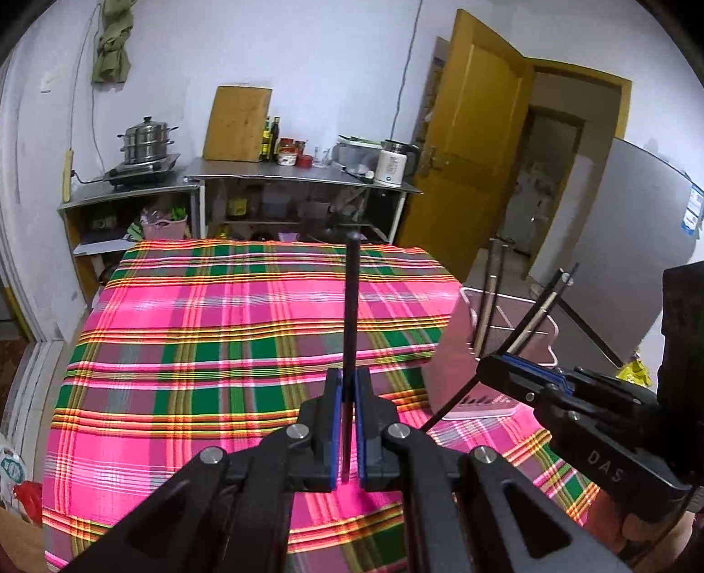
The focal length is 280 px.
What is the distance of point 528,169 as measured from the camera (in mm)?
2884

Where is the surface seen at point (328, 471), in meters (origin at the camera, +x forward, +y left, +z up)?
(0.065, 0.006, -0.051)

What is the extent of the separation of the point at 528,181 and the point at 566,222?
3.654 ft

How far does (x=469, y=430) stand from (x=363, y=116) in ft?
5.634

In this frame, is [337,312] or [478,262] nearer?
[337,312]

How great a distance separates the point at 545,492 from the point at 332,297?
0.456 meters

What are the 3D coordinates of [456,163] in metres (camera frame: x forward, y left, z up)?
(1.516, -0.639, 0.757)

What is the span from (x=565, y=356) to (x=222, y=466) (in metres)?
1.297

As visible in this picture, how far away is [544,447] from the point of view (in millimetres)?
283

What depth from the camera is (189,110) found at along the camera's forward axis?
3.605 ft

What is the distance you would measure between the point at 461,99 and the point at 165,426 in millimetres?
1816

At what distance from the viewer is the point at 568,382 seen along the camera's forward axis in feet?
0.416

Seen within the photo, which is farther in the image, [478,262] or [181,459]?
[478,262]

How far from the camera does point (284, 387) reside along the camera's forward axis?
1.022 ft

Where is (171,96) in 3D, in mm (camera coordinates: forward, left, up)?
(999, 950, 1044)

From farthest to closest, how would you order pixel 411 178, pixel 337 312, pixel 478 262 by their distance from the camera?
pixel 478 262 > pixel 411 178 > pixel 337 312

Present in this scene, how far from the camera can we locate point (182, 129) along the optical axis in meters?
1.143

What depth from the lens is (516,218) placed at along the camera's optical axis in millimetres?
3272

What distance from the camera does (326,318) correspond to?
0.424 m

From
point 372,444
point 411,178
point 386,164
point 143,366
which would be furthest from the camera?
point 411,178

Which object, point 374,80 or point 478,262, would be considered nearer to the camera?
point 374,80

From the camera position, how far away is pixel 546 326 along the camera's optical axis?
0.315 metres

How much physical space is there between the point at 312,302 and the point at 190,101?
1445mm
